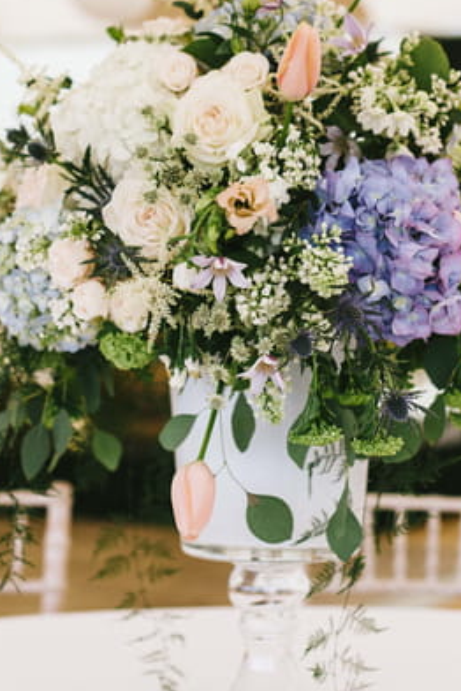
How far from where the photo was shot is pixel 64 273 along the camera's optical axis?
1.80 meters

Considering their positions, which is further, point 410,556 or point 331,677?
point 410,556

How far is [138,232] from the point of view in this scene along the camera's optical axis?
175 centimetres

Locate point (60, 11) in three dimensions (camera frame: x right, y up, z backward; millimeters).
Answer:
(-1008, 1975, -10482)

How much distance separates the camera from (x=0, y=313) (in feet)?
6.21

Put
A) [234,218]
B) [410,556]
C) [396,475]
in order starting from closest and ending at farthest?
1. [234,218]
2. [396,475]
3. [410,556]

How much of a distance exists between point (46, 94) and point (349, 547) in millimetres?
595

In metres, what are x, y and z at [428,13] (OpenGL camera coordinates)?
(1.09, 1.83, -9.74)

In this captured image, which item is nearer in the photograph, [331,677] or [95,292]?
[95,292]

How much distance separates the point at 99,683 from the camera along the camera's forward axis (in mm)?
2236

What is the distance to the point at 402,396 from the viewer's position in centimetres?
178

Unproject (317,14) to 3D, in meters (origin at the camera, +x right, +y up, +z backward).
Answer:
(0.09, 0.35, -1.88)

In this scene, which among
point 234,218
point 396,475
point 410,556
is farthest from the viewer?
point 410,556

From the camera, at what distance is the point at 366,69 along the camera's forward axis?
1.82 meters

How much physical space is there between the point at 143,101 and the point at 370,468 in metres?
0.52

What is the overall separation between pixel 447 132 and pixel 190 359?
1.21 feet

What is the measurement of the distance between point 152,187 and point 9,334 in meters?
0.28

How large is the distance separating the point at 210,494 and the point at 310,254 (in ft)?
0.86

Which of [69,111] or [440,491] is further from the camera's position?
[440,491]

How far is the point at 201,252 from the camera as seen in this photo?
1727 millimetres

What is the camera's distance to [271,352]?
176 centimetres

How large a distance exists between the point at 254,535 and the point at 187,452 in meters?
0.13

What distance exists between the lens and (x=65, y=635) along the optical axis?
2.49 metres
